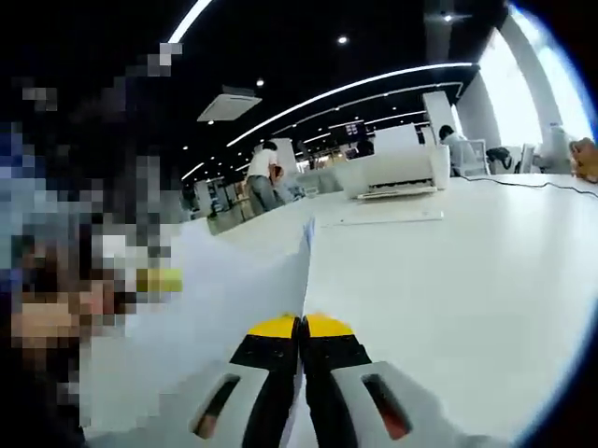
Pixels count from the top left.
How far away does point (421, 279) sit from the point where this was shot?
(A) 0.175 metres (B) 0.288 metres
A

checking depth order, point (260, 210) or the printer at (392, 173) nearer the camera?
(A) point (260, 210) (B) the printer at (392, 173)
B

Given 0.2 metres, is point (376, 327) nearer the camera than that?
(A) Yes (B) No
A

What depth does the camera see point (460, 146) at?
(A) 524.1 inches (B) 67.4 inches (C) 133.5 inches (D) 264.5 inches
B

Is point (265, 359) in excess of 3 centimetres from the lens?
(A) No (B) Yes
B

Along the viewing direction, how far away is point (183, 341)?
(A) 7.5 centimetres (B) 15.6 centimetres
B

